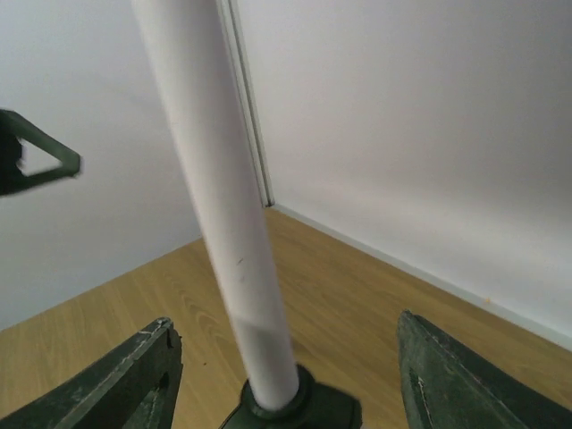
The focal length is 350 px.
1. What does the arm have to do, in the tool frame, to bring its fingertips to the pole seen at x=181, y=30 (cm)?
2.4 to the left / 7.5 up / 1.6 forward
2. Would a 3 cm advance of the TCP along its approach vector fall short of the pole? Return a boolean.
False
